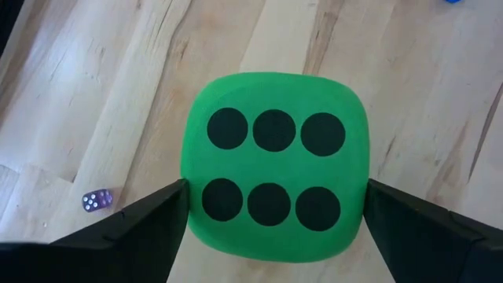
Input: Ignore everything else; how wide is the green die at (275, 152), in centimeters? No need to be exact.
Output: Just about 8 cm.
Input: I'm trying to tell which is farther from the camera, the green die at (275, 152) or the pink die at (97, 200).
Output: It would be the pink die.
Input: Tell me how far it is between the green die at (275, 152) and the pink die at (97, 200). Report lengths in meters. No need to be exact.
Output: That's roughly 0.15 m.
